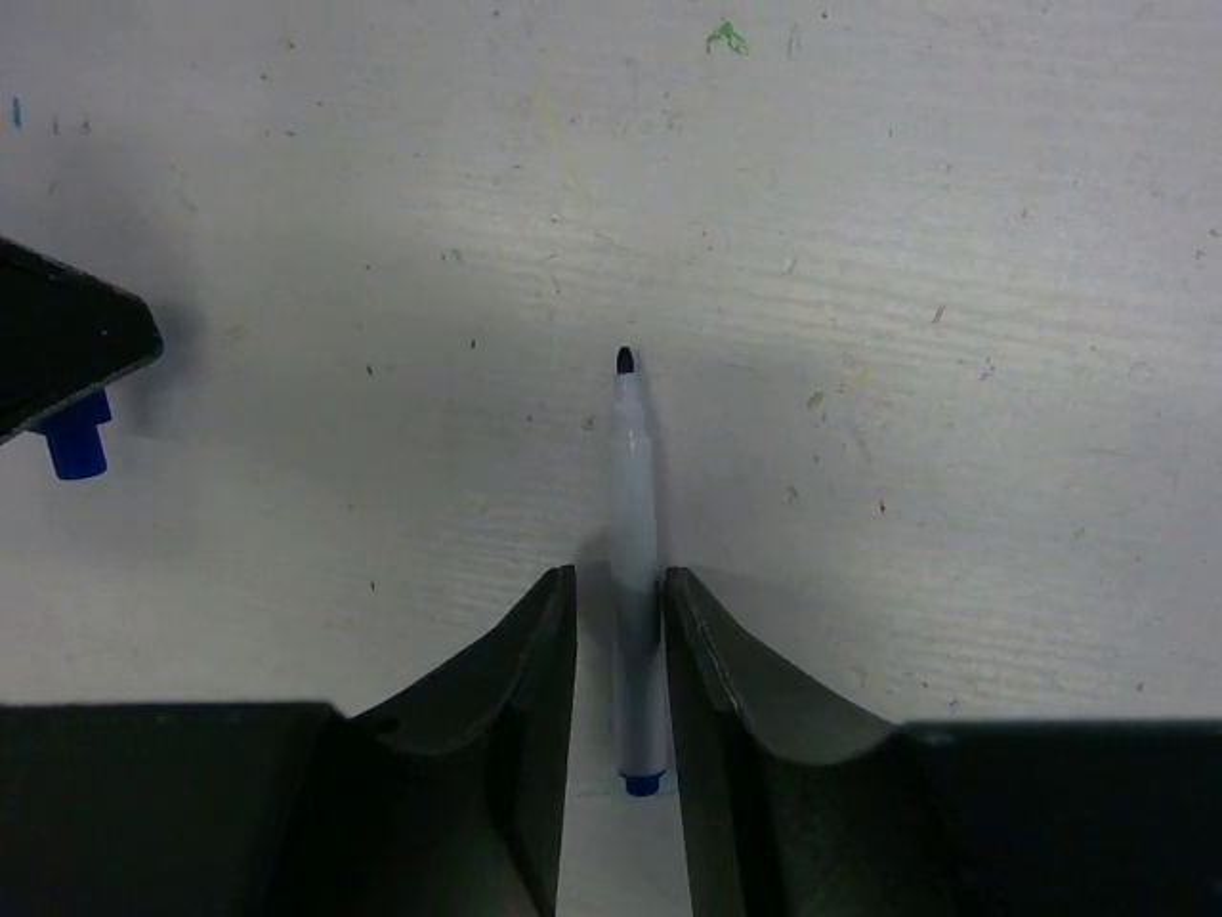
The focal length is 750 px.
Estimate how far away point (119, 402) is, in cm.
17.0
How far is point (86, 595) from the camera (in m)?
0.178
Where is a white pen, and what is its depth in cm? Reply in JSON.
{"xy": [638, 667], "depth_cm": 15.1}
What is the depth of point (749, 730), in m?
0.073
